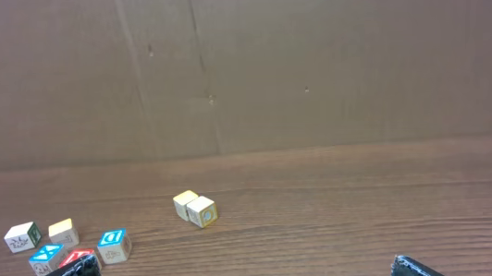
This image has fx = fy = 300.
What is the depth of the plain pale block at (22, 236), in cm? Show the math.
Real span ≈ 3.8 cm
Opposite edges: (19, 224), (26, 249)
Span in pixels = √((26 - 19)² + (249 - 224)²) = 26 px
Depth = focal length × real span / span in pixels = 300 × 3.8 / 26 = 43.8 cm
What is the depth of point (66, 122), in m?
0.689
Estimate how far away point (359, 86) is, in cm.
56.3
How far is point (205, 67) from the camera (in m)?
0.589
